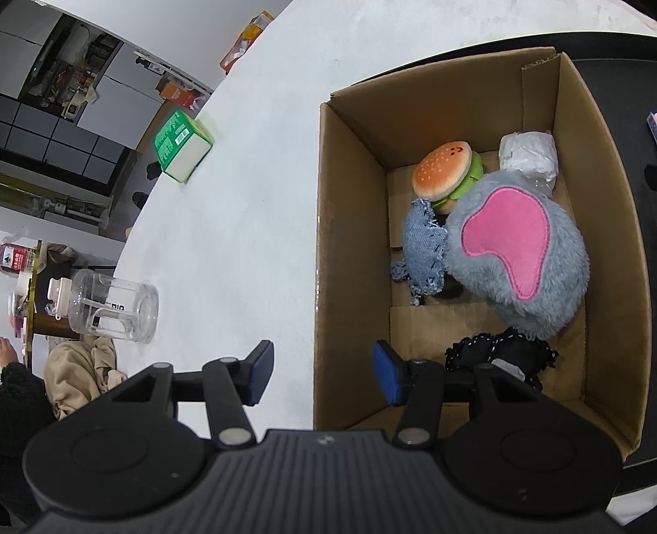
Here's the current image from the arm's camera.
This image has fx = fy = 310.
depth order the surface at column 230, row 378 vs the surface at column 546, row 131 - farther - the surface at column 546, row 131
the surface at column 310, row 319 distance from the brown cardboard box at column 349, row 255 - 11.0 cm
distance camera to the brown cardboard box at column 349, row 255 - 15.7 cm
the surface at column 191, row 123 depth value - 44.6 cm
